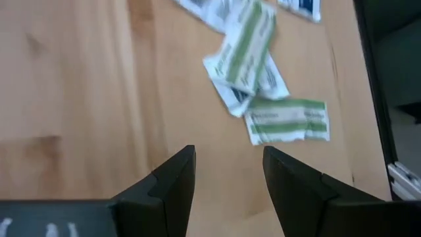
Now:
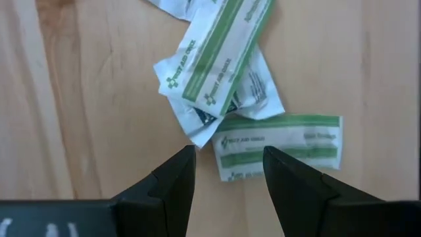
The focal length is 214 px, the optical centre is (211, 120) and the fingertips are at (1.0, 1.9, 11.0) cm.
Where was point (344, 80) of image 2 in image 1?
[323, 77]
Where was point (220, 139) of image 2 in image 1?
[249, 113]
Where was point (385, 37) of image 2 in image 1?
[342, 50]
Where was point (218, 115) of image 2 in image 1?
[251, 91]
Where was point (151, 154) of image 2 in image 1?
[203, 121]
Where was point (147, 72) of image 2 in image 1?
[199, 66]
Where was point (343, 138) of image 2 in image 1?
[328, 117]
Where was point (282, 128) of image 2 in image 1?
[289, 108]
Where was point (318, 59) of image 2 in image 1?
[305, 62]
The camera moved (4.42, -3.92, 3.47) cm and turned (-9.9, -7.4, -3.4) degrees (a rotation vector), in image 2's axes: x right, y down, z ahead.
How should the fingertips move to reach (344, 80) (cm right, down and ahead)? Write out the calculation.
Same point in image 1: (323, 77)
Lens distortion: small
Corrected for the turn = (323, 77) rotated by (9.9, 7.4, 3.4) degrees = (372, 40)
Shift in y = 40 - 80 = -40 px
Pixels from centre = 40 - 120 = -80 px
Depth = (focal length * move down - pixels from centre * move ahead) / shift = (214 * (-3.92) - (-80) * 3.47) / (-40) = (-838.88 - (-277.6)) / (-40) = -561.28 / (-40) = 14.0 cm
Right of the camera = (x - centre x) * depth / focal length = (344 - 211) * 14.0 / 214 = 8.7 cm
Down from the camera = (y - centre y) * depth / focal length = (80 - 120) * 14.0 / 214 = -2.6 cm
Offset = (right, down, depth) - fingertips = (8.7, -2.6, 14.0) - (1.0, 1.9, 11.0) = (7.7, -4.5, 3.0) cm
Between the fingers? no
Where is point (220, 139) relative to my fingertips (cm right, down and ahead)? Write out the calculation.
Same point in image 1: (249, 113)
Lens distortion: small
Corrected for the turn = (249, 113) rotated by (9.9, 7.4, 3.4) degrees = (281, 78)
Shift in x = 281 - 220 = 61 px
Pixels from centre = 281 - 211 = 70 px
Depth = (focal length * move right - pixels from centre * move ahead) / shift = (214 * 4.42 - 70 * 3.47) / 61 = (945.88 - 242.9) / 61 = 702.98 / 61 = 11.5 cm
Right of the camera = (x - centre x) * depth / focal length = (220 - 211) * 11.5 / 214 = 0.5 cm
Down from the camera = (y - centre y) * depth / focal length = (139 - 120) * 11.5 / 214 = 1.0 cm
Offset = (right, down, depth) - fingertips = (0.5, 1.0, 11.5) - (1.0, 1.9, 11.0) = (-0.5, -0.9, 0.5) cm
Between the fingers? maybe
